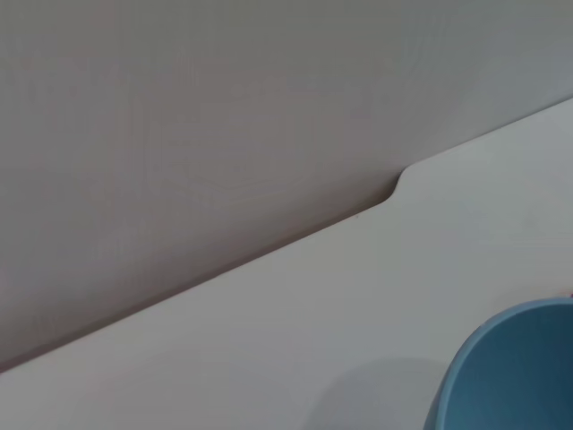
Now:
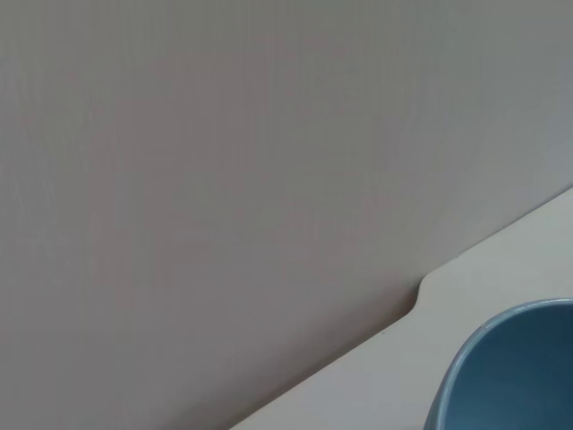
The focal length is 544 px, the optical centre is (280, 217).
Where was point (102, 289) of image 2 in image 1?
[79, 127]
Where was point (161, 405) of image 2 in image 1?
[132, 255]
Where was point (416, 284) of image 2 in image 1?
[398, 173]
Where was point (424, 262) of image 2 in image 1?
[410, 153]
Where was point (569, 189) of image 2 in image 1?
[567, 100]
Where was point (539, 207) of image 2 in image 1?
[533, 113]
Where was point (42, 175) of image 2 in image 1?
out of view
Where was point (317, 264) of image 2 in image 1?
[304, 138]
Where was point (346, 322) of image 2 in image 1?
[324, 201]
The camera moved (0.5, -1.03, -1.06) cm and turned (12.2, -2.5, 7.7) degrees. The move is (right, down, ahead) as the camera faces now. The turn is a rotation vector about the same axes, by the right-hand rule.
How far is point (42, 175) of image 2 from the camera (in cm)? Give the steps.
Same point in image 1: out of view, so can't triangulate
Estimated depth ≈ 23.2 cm
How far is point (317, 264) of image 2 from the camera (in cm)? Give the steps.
Same point in image 1: (304, 138)
Lens distortion: small
With the camera's turn undone = (304, 138) rotated by (-12.2, 2.5, -7.7) degrees = (325, 250)
Parallax in y = 250 − 264 = -14 px
Pixels from centre = 250 − 217 = 33 px
Depth = (focal length × move down − pixels from centre × move ahead) / parallax = (544 × (-1.03) − 33 × (-1.06)) / (-14) = (-560.32 − (-34.98)) / (-14) = -525.34 / (-14) = 37.5 cm
